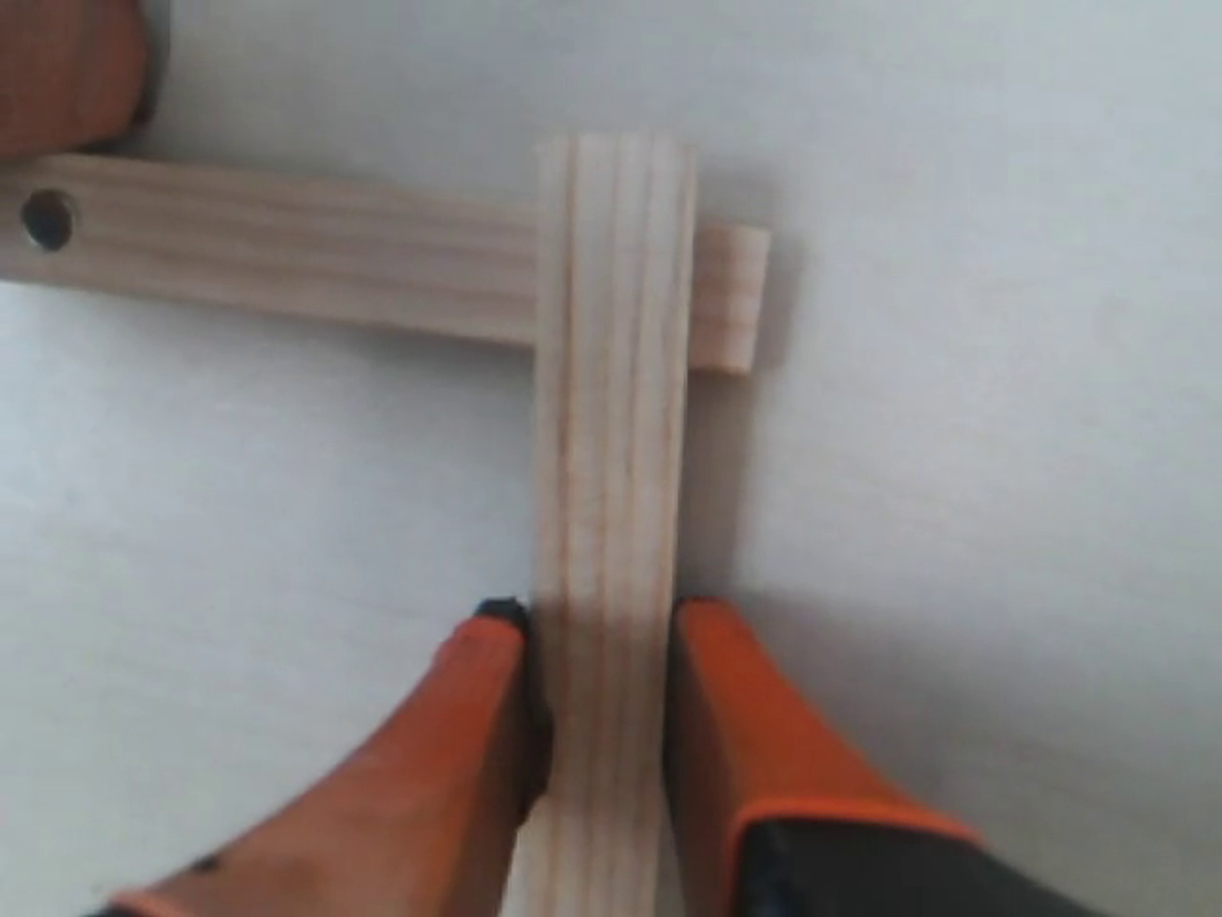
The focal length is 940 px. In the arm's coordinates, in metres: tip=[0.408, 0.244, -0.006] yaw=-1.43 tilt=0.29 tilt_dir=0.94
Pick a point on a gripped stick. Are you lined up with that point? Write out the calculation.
Gripped stick: pixel (611, 381)
Going straight down, the gripper lands at: (604, 667)
Offset right in the image ≈ 0.002 m
Offset up in the image ≈ 0.038 m
Image right, in the arm's axes = (cos(yaw), sin(yaw)) = (cos(-1.43), sin(-1.43)) = (0.140, -0.990)
Image up, in the arm's axes = (-sin(yaw), cos(yaw)) = (0.990, 0.140)
Move = offset right × image right + offset up × image up = 0.002 × (0.140, -0.990) + 0.038 × (0.990, 0.140) = (0.038, 0.003) m
Target = tip + move = (0.408, 0.244) + (0.038, 0.003) = (0.446, 0.247) m
Length of the move = √(0.038² + 0.003²) = 0.038 m
Lined up (within 0.02 m)? 0.038 ≥ 0.02, so no
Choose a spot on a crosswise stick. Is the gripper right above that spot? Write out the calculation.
Crosswise stick: pixel (289, 239)
Going straight down, the gripper lands at: (604, 667)
Offset right in the image ≈ -0.036 m
Offset up in the image ≈ 0.053 m
Image right, in the arm's axes = (cos(yaw), sin(yaw)) = (cos(-1.43), sin(-1.43)) = (0.140, -0.990)
Image up, in the arm's axes = (-sin(yaw), cos(yaw)) = (0.990, 0.140)
Move = offset right × image right + offset up × image up = -0.036 × (0.140, -0.990) + 0.053 × (0.990, 0.140) = (0.047, 0.043) m
Target = tip + move = (0.408, 0.244) + (0.047, 0.043) = (0.455, 0.287) m
Length of the move = √(0.047² + 0.043²) = 0.064 m
Lined up (within 0.02 m)? 0.064 ≥ 0.02, so no
